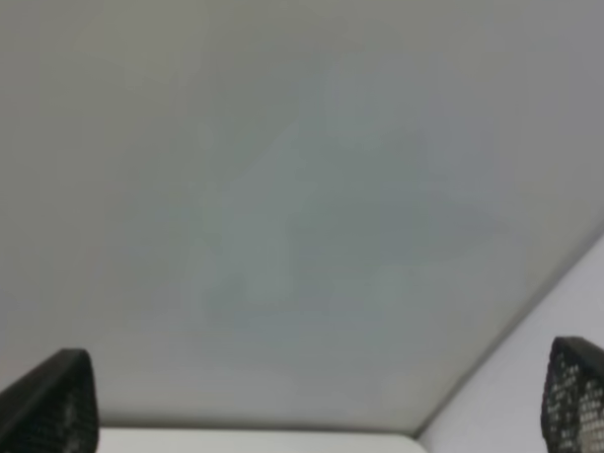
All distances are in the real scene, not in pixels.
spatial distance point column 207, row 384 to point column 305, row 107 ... 244 mm
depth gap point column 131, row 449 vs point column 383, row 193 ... 120 mm
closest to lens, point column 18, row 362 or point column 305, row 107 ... Point column 305, row 107
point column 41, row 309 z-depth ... 368 mm
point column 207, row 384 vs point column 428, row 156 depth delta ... 131 mm
